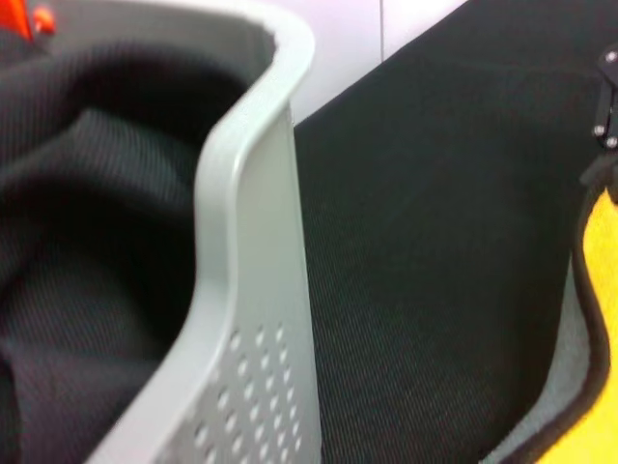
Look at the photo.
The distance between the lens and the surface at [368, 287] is thirty-two centimetres.
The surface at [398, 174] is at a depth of forty centimetres.
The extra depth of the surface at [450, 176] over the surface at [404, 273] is six centimetres.
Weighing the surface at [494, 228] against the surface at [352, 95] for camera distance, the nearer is the surface at [494, 228].
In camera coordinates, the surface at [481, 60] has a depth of fifty-one centimetres.
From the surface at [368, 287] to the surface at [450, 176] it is twelve centimetres.
